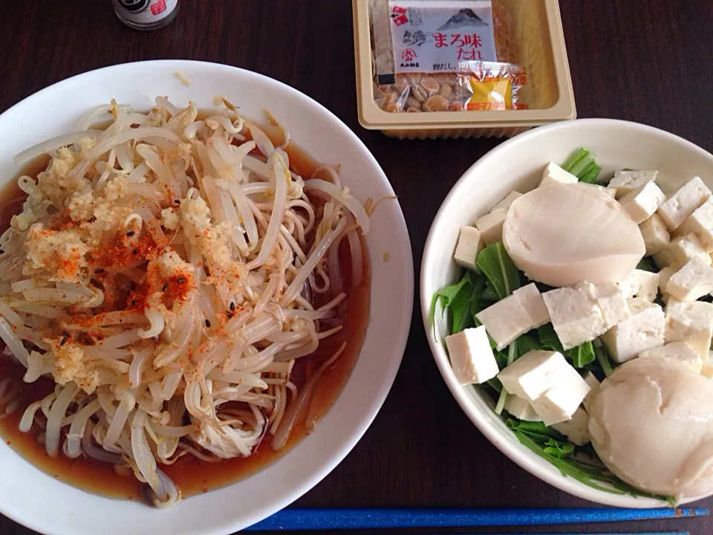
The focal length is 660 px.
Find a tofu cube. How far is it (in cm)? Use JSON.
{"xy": [546, 384], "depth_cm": 27.1}
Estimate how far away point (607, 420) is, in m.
0.271
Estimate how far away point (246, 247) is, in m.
0.303
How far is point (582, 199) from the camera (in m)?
0.293
